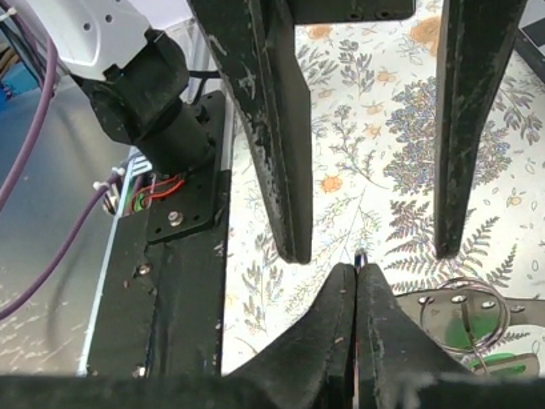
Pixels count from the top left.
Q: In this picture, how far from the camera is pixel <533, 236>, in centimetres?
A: The depth is 38.4 cm.
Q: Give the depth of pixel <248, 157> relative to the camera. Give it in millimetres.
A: I'd say 582 mm.
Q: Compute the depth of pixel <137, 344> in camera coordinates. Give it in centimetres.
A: 48.5 cm.
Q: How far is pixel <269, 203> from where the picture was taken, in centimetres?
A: It's about 15.1 cm away.
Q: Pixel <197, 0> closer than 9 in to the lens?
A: yes
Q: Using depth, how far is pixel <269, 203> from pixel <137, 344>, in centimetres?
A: ~36.8 cm
